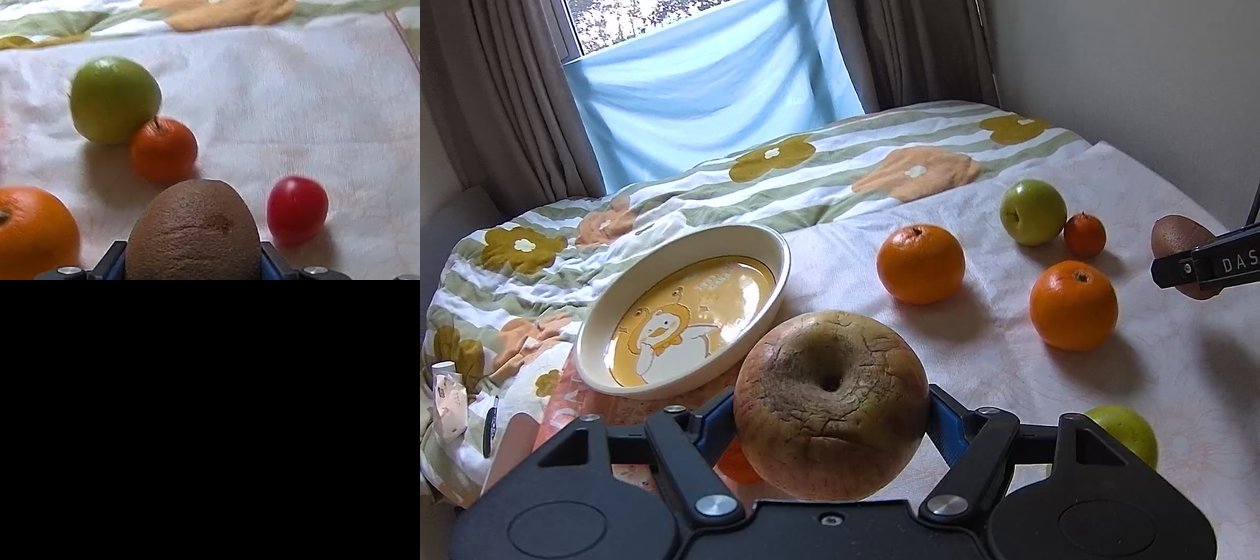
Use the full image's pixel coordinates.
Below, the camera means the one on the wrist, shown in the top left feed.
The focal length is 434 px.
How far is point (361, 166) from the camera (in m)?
0.235
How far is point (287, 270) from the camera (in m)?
0.108
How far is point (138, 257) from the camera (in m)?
0.120
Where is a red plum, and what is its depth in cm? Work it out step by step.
Location: (297, 209)
Endpoints: (297, 176), (297, 247)
Apparent span = 247 - 176 = 71 px
True span ~ 3.4 cm
Depth = focal length * true span / apparent span = 434 * 3.4 / 71 = 20.8 cm
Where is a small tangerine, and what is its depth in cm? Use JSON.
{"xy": [163, 149], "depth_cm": 22.7}
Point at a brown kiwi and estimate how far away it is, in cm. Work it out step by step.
Location: (192, 261)
Endpoints: (125, 265), (260, 265)
Apparent span = 260 - 125 = 135 px
True span ~ 3.9 cm
Depth = focal length * true span / apparent span = 434 * 3.9 / 135 = 12.5 cm
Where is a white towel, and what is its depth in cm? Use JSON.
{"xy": [298, 93], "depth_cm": 28.6}
